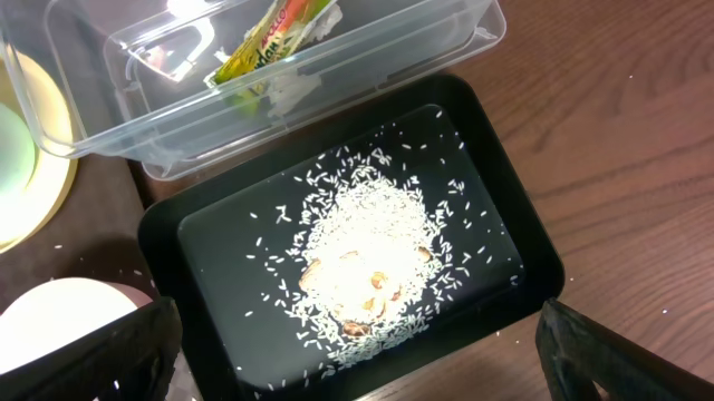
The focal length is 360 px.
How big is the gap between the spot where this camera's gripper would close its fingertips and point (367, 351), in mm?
209

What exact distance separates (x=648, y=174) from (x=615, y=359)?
0.999ft

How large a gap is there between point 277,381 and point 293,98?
0.722 feet

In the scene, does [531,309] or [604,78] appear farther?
[604,78]

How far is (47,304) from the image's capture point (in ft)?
0.813

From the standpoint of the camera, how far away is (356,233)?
29.4 centimetres

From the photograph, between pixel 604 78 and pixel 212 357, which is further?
pixel 604 78

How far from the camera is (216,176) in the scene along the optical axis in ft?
0.892

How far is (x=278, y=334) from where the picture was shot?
288mm

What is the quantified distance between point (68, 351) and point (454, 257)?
26.3cm

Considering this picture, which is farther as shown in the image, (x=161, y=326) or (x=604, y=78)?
(x=604, y=78)

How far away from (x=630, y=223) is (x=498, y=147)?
0.134m

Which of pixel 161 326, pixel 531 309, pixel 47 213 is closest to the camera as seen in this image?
pixel 161 326

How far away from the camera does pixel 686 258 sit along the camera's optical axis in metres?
0.289

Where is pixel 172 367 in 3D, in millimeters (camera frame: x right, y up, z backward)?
(-47, -44, -93)

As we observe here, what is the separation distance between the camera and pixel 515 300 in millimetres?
283

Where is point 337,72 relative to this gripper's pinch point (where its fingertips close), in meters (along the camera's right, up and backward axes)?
(-0.011, 0.122, -0.156)

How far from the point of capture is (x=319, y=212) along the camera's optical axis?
29.6cm

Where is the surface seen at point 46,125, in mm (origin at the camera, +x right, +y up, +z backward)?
(-184, 44, -215)

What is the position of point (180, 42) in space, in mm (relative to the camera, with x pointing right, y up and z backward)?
(-151, 136, -313)

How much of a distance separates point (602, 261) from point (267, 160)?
0.923 ft

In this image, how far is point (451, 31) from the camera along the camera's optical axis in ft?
0.844

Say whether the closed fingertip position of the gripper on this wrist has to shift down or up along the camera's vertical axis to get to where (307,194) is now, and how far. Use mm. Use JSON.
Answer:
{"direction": "up", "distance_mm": 39}

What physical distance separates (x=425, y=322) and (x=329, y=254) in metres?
0.093

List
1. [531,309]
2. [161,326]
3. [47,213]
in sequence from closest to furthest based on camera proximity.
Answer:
[161,326] < [531,309] < [47,213]

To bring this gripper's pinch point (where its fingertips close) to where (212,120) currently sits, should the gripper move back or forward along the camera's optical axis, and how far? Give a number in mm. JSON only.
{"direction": "forward", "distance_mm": 151}

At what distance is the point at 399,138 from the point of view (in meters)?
0.301
